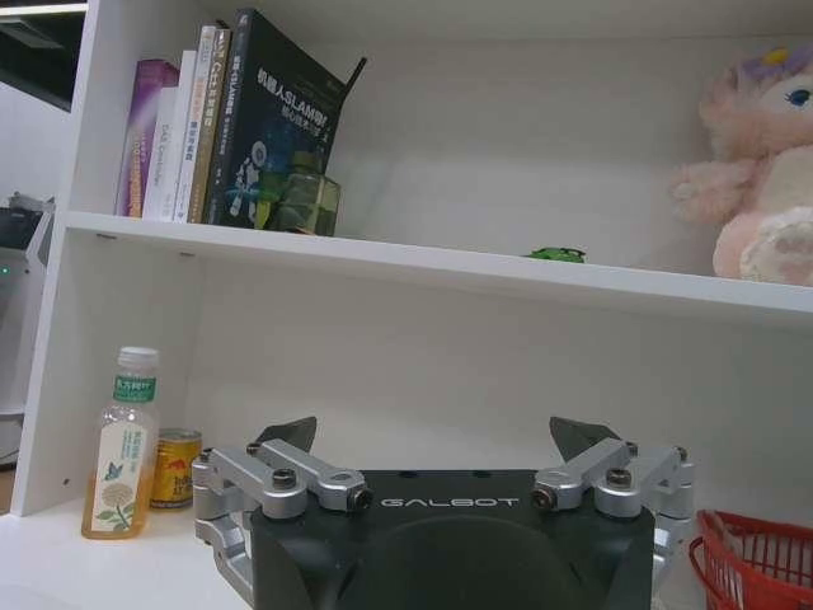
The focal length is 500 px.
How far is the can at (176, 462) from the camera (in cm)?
59.4
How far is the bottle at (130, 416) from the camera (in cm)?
52.8
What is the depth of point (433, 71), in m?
0.69
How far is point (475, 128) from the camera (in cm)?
67.1
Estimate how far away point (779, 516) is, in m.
0.56
